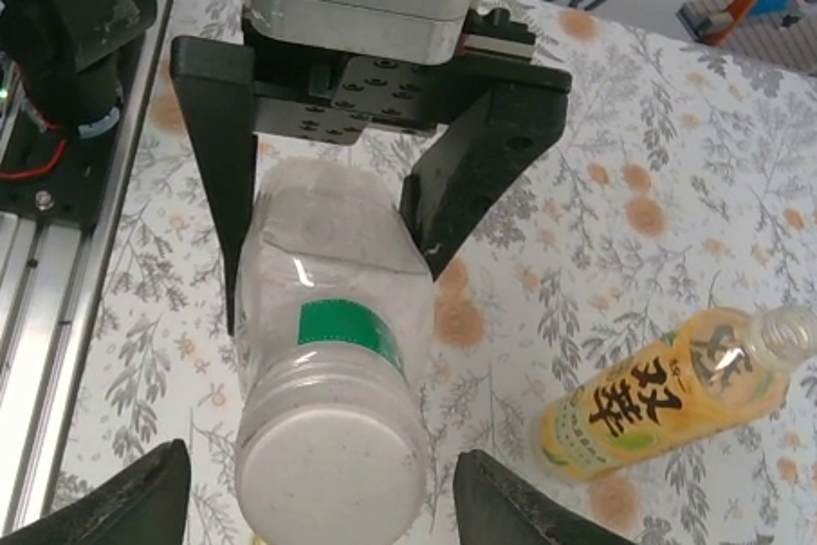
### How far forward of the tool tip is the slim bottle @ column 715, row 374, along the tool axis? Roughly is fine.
approximately 15 cm

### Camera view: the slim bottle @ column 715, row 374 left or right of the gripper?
right

